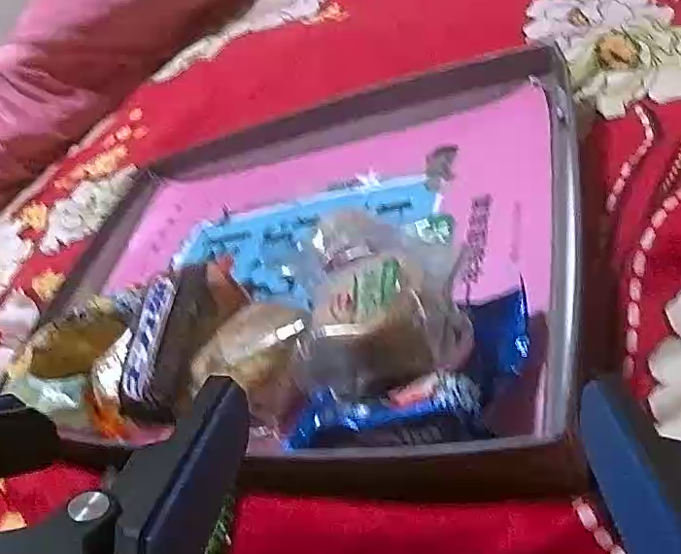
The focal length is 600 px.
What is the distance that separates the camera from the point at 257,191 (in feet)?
1.209

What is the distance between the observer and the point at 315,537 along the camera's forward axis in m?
0.180

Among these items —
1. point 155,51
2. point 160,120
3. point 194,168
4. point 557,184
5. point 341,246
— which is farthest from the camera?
point 155,51

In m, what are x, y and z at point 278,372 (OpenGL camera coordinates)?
(-0.023, -0.035, -0.215)

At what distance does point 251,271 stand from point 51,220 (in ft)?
0.890

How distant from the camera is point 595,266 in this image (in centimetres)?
20.0

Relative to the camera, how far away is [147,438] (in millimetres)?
230

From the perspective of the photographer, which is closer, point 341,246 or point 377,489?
point 377,489

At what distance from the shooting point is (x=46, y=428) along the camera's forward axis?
16.0 cm

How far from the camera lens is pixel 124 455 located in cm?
21.8

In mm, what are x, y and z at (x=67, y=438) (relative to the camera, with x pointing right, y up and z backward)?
(-119, -71, -233)

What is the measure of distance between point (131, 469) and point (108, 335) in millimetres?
200

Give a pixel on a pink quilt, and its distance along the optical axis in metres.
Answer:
[57,64], 0.761 metres

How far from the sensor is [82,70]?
0.784 meters

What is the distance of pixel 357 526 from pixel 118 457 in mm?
106

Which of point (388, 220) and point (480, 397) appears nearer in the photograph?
point (480, 397)

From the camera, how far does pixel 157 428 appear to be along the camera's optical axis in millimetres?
228

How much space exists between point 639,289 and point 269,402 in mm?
136
